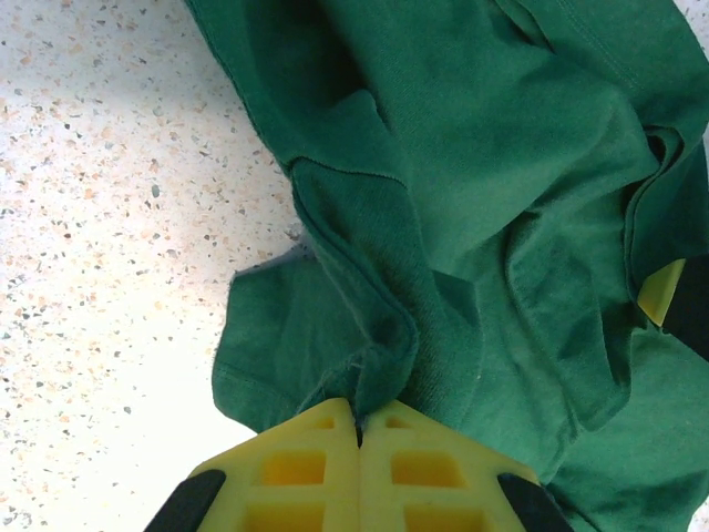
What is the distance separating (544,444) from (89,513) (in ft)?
0.813

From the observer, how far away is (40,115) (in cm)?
17.3

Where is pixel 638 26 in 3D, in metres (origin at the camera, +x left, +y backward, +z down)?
(-0.143, -0.215, -0.121)

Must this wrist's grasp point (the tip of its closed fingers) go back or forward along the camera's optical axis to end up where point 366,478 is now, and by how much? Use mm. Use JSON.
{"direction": "back", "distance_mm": 31}

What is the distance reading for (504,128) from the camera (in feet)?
0.604

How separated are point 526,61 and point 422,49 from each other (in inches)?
2.11

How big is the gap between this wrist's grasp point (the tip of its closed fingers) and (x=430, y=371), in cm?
2.0

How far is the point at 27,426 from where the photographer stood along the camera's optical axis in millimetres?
195

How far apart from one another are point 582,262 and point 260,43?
0.196m

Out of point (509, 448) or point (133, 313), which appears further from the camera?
point (509, 448)

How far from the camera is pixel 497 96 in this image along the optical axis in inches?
7.27

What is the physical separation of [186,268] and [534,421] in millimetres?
207

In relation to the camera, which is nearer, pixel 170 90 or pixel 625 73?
pixel 170 90

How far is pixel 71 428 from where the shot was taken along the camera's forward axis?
7.87 inches

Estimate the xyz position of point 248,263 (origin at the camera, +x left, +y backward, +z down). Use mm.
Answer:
(50, -205, -1)

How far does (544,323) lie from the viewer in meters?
0.224

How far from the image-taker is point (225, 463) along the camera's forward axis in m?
0.065

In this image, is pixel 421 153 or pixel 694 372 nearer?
pixel 421 153

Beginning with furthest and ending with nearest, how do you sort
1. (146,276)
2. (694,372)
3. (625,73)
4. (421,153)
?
(694,372) → (625,73) → (146,276) → (421,153)

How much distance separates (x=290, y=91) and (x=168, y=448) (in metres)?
0.179

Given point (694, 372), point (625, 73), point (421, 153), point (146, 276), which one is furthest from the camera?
point (694, 372)

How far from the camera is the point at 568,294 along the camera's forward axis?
8.99 inches

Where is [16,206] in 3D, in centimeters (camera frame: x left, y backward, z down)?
(14.0, -17.7, -2.4)

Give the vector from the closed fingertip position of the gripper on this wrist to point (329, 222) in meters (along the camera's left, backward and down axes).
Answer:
(0.008, -0.023, -0.046)

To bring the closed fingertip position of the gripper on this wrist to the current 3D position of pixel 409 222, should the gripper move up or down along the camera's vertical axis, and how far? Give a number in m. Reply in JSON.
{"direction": "up", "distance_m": 0.046}

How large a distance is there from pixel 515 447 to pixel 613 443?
84mm

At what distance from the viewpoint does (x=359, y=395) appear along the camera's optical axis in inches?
3.51
